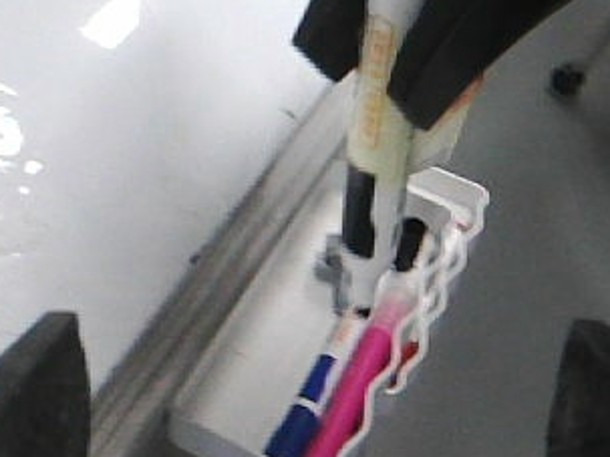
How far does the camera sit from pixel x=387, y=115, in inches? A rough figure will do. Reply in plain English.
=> Relative to the camera, pixel x=387, y=115 sits at a depth of 8 inches.
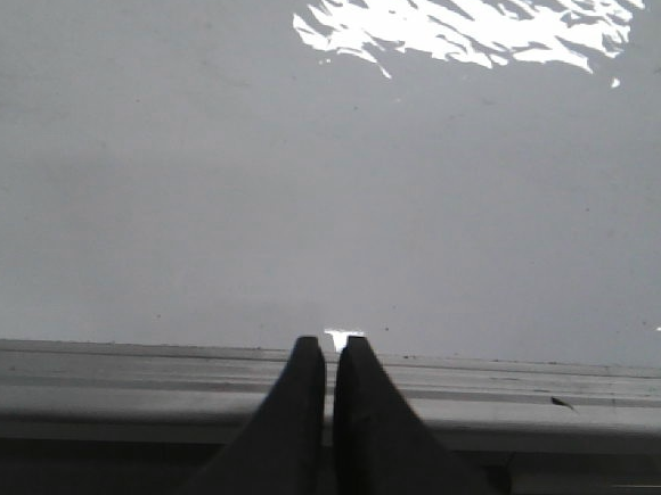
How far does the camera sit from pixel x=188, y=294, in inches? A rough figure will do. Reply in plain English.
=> Relative to the camera, pixel x=188, y=294 sits at a depth of 6 inches.
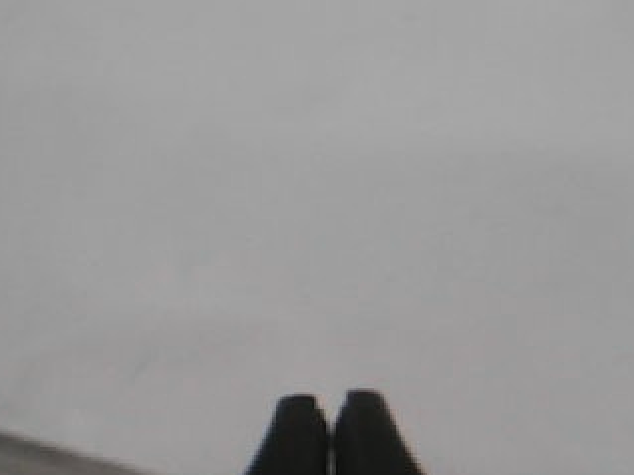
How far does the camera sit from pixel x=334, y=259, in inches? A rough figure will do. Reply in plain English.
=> Relative to the camera, pixel x=334, y=259 sits at a depth of 7 inches.
